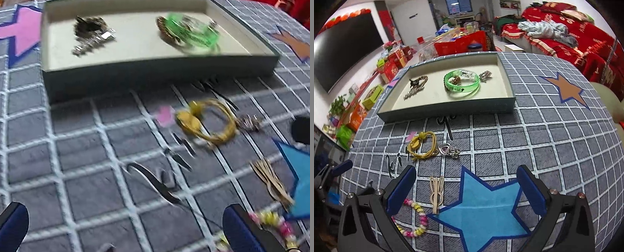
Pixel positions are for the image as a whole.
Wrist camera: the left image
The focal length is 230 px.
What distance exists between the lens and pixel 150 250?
0.445 feet

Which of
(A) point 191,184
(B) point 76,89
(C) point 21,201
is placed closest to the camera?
(C) point 21,201

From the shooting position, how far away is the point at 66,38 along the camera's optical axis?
0.283 metres

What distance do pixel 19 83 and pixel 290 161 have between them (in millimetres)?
292

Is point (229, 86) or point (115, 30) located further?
point (115, 30)

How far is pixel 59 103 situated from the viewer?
20.7 centimetres

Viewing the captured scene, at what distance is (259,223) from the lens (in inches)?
6.11

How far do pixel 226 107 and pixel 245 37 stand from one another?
0.175 m

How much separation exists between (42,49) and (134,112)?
118mm

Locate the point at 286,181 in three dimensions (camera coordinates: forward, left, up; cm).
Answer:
(18.6, -12.4, -4.9)

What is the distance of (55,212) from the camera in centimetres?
14.1

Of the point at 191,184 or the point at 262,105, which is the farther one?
the point at 262,105

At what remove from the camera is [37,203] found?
142 mm

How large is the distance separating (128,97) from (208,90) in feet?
0.295

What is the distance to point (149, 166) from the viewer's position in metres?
0.177

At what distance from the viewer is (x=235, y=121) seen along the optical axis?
0.222 m

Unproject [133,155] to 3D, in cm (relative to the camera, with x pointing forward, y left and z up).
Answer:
(18.1, 1.7, -2.3)

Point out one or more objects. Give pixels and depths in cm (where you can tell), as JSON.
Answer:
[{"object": "shallow grey-green tray", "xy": [159, 78], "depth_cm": 23.2}, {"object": "yellow cord bracelet", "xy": [208, 121]}]
